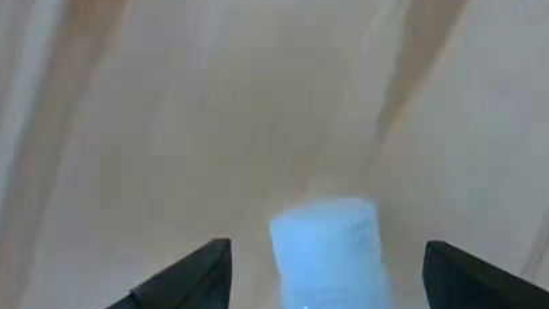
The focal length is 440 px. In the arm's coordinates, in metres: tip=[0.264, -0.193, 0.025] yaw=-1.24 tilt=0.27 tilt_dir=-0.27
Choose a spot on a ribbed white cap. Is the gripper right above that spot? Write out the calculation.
Ribbed white cap: pixel (325, 236)
Going straight down, the gripper lands at: (318, 238)
Offset right in the picture ≈ 0.002 m
Offset up in the picture ≈ 0.000 m
Picture right, in the arm's axes = (cos(yaw), sin(yaw)) = (cos(-1.24), sin(-1.24)) = (0.325, -0.946)
Picture up, in the arm's axes = (-sin(yaw), cos(yaw)) = (0.946, 0.325)
Move = offset right × picture right + offset up × picture up = 0.002 × (0.325, -0.946) + 0.000 × (0.946, 0.325) = (0.001, -0.002) m
Goal = tip + move = (0.264, -0.193) + (0.001, -0.002) = (0.265, -0.195) m
Distance to move = √(0.001² + (-0.002)²) = 0.002 m
Lined up (within 0.02 m)? 0.002 < 0.02, so yes
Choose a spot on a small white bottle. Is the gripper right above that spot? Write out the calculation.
Small white bottle: pixel (337, 297)
Going straight down, the gripper lands at: (318, 238)
Offset right in the picture ≈ 0.006 m
Offset up in the picture ≈ -0.019 m
Picture right, in the arm's axes = (cos(yaw), sin(yaw)) = (cos(-1.24), sin(-1.24)) = (0.325, -0.946)
Picture up, in the arm's axes = (-sin(yaw), cos(yaw)) = (0.946, 0.325)
Move = offset right × picture right + offset up × picture up = 0.006 × (0.325, -0.946) + (-0.019) × (0.946, 0.325) = (-0.016, -0.012) m
Goal = tip + move = (0.264, -0.193) + (-0.016, -0.012) = (0.248, -0.205) m
Distance to move = √((-0.016)² + (-0.012)²) = 0.02000 m
Lined up (within 0.02 m)? 0.02000 ≥ 0.02, so no
